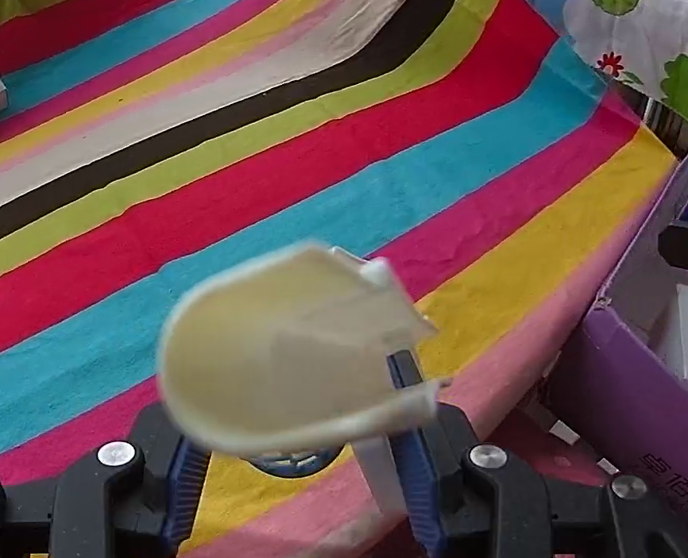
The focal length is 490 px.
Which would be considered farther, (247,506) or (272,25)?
(272,25)

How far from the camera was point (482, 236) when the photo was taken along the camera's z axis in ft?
0.952

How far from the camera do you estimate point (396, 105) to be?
39.1 centimetres

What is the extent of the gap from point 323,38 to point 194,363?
454 mm

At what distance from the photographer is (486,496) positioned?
77mm

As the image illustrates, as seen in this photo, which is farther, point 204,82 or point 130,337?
point 204,82

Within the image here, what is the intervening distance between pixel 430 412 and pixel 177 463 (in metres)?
0.048

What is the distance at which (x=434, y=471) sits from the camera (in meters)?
0.079

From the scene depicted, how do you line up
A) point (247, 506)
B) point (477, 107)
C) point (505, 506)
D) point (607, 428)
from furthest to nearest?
point (477, 107), point (607, 428), point (247, 506), point (505, 506)

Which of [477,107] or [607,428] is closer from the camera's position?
[607,428]

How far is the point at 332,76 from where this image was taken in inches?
16.79

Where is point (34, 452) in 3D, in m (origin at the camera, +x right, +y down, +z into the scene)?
(-0.147, 0.089, 0.195)

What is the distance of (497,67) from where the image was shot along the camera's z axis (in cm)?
40.5

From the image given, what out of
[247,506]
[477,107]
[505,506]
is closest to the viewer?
[505,506]

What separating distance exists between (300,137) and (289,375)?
29.8cm

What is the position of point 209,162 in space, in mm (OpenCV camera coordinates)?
(-98, -85, 342)

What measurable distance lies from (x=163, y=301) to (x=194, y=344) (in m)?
0.186

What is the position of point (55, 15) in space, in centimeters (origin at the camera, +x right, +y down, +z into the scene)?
(-33.3, -30.3, 43.9)

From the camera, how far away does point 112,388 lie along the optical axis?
0.222 meters

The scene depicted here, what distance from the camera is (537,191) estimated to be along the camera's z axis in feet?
1.041

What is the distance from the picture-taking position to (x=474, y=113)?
379 millimetres

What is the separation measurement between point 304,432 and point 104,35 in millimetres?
563

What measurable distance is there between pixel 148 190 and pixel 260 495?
22.8 cm
